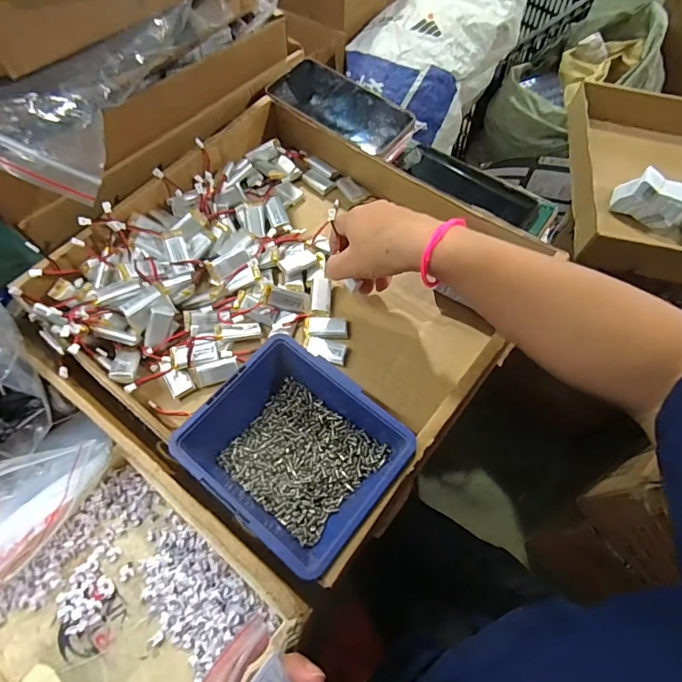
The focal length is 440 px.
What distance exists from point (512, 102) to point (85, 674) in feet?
4.437

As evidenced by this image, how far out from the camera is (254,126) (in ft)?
1.674

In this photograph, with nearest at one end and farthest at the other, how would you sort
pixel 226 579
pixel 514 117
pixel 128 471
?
pixel 226 579 → pixel 128 471 → pixel 514 117

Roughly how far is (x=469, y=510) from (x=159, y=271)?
3.092ft

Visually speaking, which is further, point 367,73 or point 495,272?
point 367,73

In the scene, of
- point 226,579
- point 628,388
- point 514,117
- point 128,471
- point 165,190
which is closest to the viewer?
point 628,388

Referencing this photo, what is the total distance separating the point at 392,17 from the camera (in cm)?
109.4

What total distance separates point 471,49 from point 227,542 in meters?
1.180

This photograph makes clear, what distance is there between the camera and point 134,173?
1.584ft

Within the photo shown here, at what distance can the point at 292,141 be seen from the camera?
53.8 cm

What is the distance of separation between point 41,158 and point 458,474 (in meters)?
1.018

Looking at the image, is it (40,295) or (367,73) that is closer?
(40,295)

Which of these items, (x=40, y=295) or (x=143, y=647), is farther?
(x=40, y=295)

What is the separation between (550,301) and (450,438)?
848 millimetres

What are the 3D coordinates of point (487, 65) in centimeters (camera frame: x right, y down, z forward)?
(36.4, -68.5, 111.3)

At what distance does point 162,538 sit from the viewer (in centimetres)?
33.3

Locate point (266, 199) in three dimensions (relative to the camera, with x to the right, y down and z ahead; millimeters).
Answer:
(-79, -152, 477)

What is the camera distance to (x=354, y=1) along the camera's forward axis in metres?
1.116

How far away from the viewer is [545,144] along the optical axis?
115.4 centimetres

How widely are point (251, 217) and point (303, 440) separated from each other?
9.75 inches

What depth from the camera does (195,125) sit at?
19.47 inches

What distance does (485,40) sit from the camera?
1.055m

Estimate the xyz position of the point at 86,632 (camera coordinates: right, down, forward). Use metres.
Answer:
(-0.178, 0.205, 0.307)
